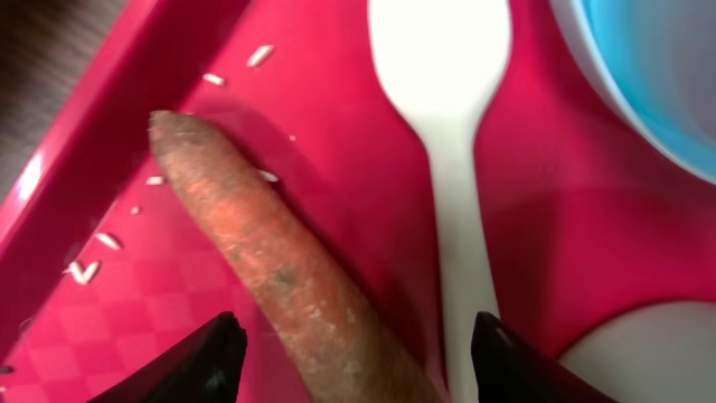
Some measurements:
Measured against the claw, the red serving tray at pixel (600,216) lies right.
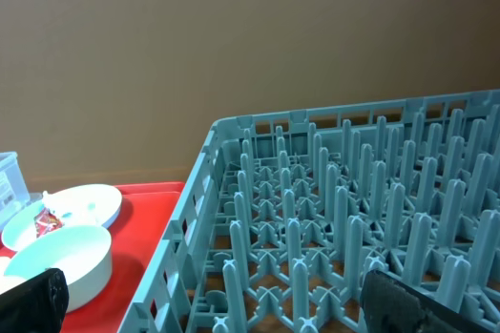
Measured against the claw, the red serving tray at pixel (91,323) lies left.
